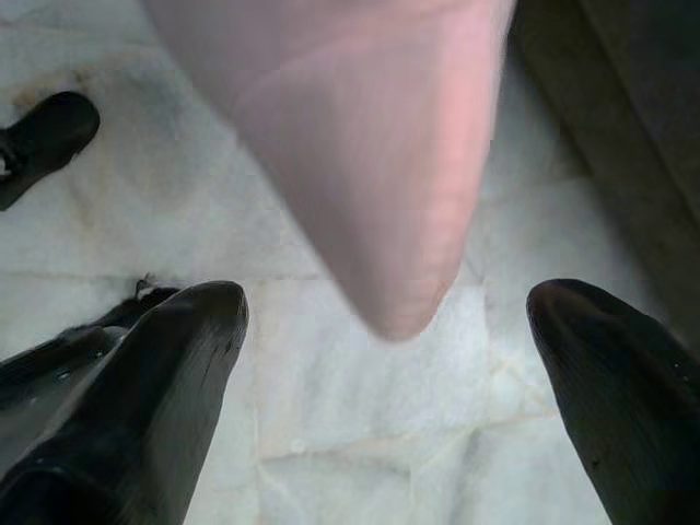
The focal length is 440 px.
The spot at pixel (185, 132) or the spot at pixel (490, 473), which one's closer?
spot at pixel (185, 132)

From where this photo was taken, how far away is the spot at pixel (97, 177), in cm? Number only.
58.2

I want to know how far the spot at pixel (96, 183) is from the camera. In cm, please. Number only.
58.2

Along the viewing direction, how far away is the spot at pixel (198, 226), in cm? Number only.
60.8

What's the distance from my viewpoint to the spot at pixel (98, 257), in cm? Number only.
59.0

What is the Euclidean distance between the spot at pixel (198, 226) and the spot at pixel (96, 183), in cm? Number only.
14.0

